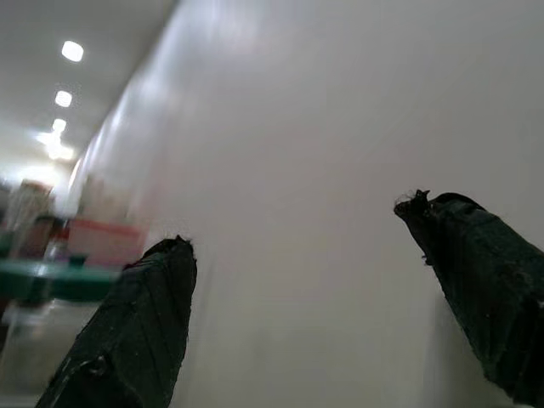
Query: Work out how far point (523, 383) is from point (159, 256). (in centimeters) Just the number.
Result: 8.1
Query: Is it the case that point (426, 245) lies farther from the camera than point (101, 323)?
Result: yes
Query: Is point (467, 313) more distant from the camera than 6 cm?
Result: yes
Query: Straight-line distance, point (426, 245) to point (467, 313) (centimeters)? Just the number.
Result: 2.0
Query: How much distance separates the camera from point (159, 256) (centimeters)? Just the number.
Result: 8.6
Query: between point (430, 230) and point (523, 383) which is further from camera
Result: point (430, 230)
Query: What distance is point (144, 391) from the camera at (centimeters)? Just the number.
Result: 6.7
